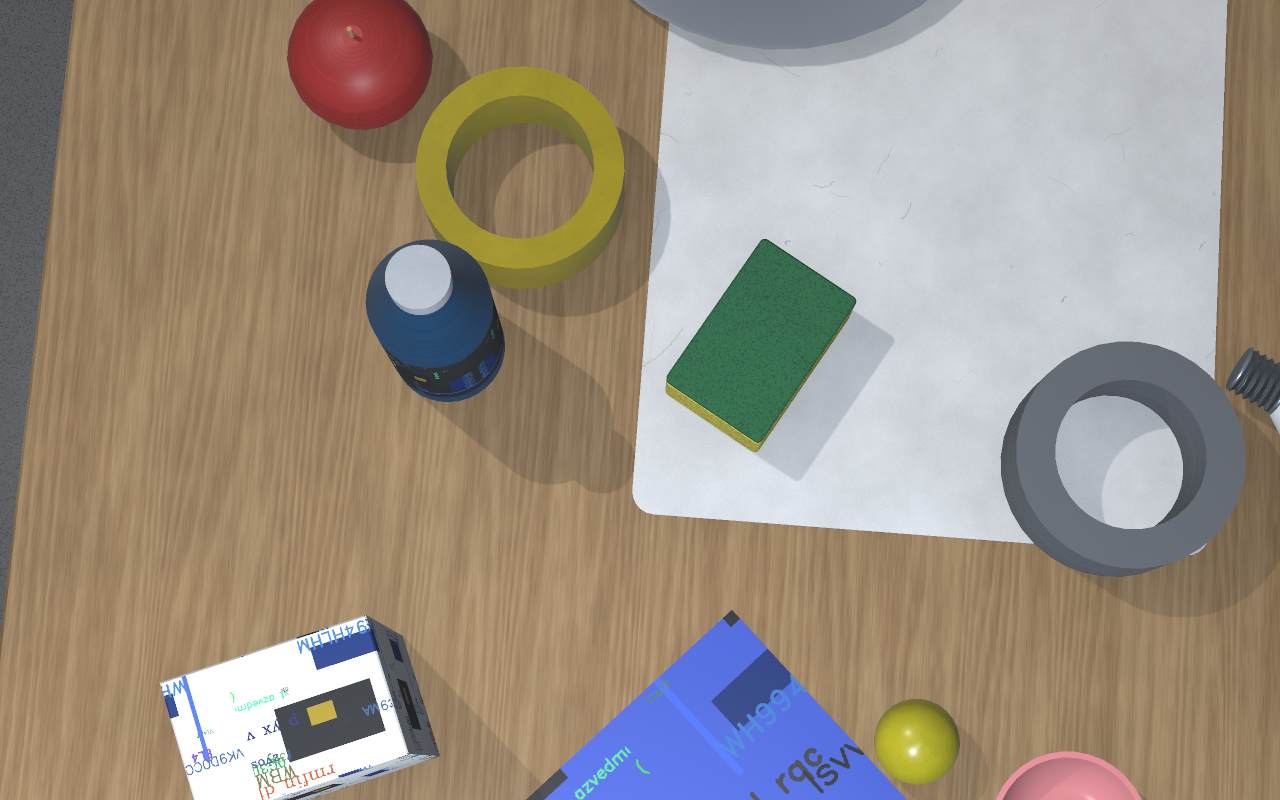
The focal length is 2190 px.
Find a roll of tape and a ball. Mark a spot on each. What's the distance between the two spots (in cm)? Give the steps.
Roll of tape: at (1193, 430), depth ≈ 111.3 cm
Ball: at (916, 741), depth ≈ 108.0 cm
Offset across the image ≈ 21.1 cm
Depth offset = 111.3 − 108.0 = 3.3 cm
Straight-line distance = √(offset across the image² + depth offset²) = √(21.1² + 3.3²) = 21.4 cm
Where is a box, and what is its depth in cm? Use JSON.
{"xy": [301, 716], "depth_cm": 96.7}
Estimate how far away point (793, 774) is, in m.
1.110
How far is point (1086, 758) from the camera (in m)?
1.095
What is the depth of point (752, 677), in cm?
111.8
